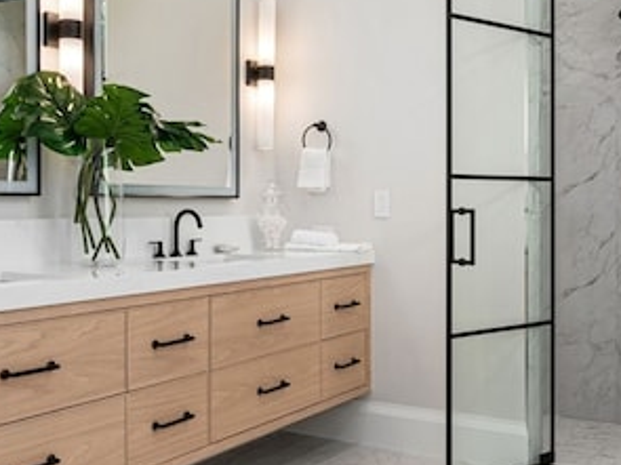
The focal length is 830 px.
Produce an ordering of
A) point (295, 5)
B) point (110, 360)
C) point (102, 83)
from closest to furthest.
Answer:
1. point (110, 360)
2. point (102, 83)
3. point (295, 5)

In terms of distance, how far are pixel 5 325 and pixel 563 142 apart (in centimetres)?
317

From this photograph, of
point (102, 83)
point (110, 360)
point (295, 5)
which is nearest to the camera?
point (110, 360)

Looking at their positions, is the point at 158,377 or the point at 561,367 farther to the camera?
the point at 561,367

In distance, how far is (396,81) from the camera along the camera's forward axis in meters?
3.81

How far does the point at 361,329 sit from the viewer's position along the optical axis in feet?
12.5

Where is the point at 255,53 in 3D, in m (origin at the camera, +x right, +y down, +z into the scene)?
(-0.26, -0.87, 4.07)

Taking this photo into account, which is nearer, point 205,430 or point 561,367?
point 205,430

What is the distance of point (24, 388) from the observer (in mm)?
2234

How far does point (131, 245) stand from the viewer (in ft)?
11.1

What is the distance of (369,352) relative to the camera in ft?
12.8

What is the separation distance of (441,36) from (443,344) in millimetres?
1379

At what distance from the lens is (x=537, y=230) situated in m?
3.53

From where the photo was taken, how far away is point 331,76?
3.99 meters

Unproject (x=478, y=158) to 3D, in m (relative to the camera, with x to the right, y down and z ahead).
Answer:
(0.69, -0.30, 3.37)

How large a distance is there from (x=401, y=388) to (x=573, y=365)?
3.73ft

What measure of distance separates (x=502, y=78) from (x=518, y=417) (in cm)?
143

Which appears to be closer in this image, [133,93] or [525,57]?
[133,93]

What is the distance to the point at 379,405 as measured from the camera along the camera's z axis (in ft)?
12.8

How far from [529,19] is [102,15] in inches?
69.1

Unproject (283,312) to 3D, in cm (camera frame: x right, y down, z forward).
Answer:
(-10, 31, 326)

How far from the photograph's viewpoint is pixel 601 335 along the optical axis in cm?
432

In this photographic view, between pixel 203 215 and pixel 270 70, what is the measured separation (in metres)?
0.82
